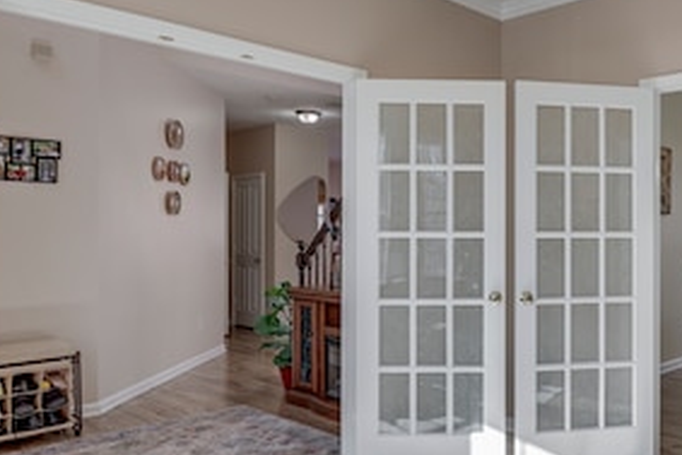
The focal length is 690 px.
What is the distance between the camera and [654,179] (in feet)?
11.6

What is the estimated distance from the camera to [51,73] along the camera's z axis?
5233 mm

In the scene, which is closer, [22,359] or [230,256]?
[22,359]

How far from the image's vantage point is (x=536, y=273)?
3562 millimetres

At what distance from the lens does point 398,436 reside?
3609mm

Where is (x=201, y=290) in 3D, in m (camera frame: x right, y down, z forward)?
(-1.27, 0.62, 7.20)

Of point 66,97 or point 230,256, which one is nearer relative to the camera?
point 66,97

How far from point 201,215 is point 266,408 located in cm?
248

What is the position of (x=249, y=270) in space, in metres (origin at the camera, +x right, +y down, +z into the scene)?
(-1.08, 0.57, 9.38)

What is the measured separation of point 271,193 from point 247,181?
0.56m

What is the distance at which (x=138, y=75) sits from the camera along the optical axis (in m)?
6.05

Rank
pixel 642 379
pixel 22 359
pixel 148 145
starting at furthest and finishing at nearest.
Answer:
pixel 148 145
pixel 22 359
pixel 642 379

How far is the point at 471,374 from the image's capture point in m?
3.60

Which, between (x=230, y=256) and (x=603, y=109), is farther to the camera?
(x=230, y=256)

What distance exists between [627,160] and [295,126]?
5838 mm

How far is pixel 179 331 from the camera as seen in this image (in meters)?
6.76

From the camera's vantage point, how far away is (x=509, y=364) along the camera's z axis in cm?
386

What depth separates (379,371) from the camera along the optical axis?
3.64m

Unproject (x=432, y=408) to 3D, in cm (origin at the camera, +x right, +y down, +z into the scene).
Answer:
(50, 96, 363)

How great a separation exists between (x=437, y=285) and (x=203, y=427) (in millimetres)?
2113

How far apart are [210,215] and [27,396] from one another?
289cm

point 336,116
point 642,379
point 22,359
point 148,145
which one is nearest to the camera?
point 642,379

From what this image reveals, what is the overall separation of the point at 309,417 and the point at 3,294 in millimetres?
2065
